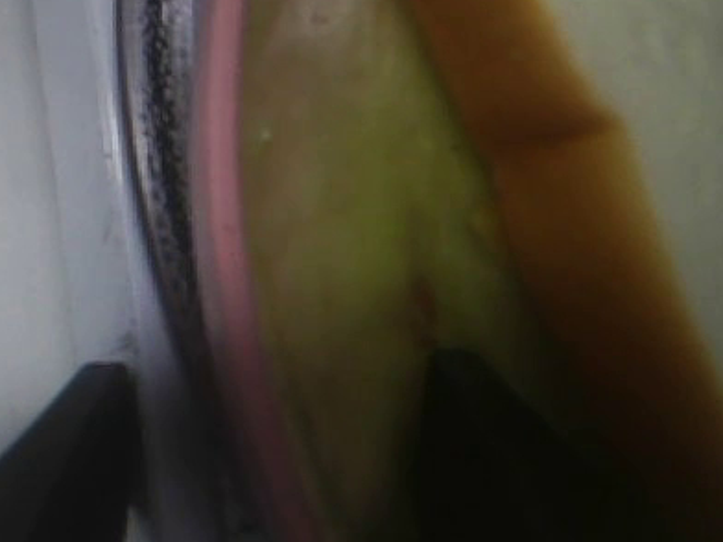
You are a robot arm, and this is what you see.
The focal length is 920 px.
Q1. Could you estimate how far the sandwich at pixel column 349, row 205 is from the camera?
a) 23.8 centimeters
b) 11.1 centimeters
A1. b) 11.1 centimeters

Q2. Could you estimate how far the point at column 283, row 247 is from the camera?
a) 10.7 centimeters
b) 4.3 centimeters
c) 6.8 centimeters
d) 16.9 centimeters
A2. a) 10.7 centimeters

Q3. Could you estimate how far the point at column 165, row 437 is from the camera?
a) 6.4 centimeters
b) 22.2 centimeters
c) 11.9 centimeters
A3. c) 11.9 centimeters

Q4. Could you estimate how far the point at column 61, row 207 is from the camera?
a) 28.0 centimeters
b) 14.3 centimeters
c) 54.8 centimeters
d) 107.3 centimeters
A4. b) 14.3 centimeters

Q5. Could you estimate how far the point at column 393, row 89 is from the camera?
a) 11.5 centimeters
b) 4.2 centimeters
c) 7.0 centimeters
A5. a) 11.5 centimeters

